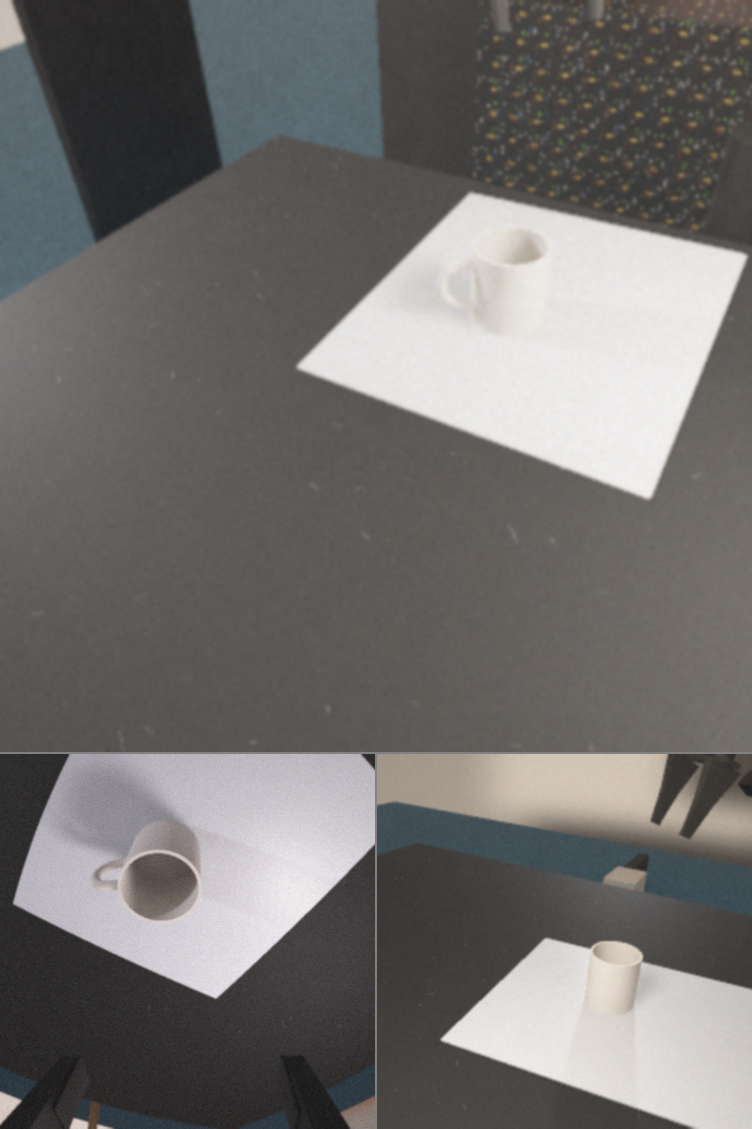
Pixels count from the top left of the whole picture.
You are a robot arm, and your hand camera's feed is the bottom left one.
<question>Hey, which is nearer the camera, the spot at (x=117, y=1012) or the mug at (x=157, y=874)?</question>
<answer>mug at (x=157, y=874)</answer>
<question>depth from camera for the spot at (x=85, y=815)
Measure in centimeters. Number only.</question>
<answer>30.6</answer>
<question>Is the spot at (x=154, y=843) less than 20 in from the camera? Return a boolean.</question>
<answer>true</answer>
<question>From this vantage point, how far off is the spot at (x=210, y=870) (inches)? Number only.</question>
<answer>13.8</answer>
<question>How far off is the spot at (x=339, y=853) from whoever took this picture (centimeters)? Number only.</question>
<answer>32.8</answer>
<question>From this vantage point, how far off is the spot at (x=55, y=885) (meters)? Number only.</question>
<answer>0.363</answer>
